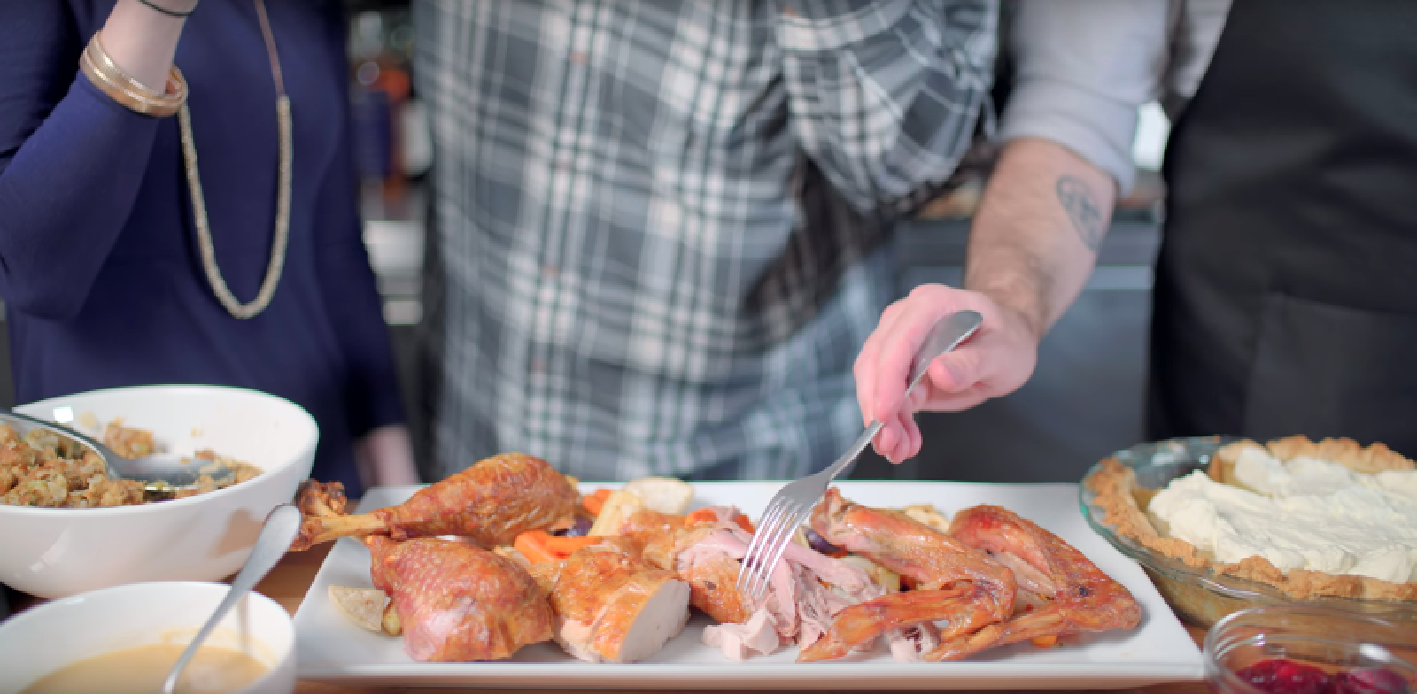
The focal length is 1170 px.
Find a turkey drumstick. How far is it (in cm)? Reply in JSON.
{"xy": [450, 507], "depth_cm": 68.4}
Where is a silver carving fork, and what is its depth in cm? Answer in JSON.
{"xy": [819, 482], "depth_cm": 66.8}
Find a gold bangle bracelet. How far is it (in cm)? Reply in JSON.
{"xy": [131, 85], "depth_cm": 67.6}
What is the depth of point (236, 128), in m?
0.83
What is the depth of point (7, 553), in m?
0.58
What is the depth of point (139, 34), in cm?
66.6
